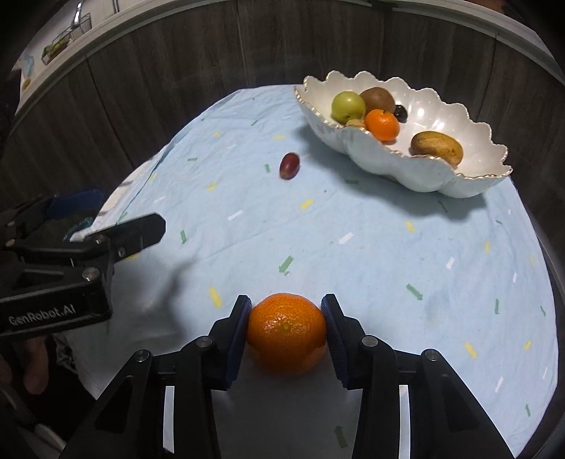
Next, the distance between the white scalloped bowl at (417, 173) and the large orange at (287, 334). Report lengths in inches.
approx. 5.8 inches

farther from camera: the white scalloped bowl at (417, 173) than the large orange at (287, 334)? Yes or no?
yes

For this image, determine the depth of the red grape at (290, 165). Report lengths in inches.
approx. 8.1 inches

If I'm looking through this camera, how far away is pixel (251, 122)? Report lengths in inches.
approx. 11.3 inches

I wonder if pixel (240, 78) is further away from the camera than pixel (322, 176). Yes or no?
yes

